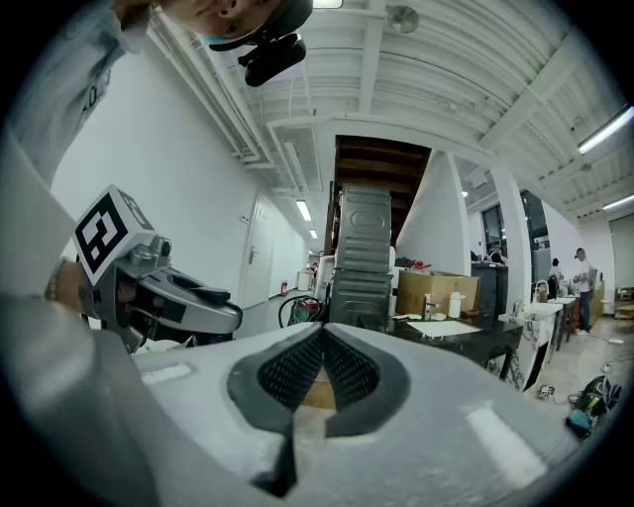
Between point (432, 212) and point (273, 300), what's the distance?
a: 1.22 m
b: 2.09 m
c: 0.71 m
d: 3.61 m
d: 3.61 m
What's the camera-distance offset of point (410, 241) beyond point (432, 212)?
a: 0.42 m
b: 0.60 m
b: 0.60 m
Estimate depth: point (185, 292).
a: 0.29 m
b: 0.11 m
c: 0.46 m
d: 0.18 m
b: 0.11 m
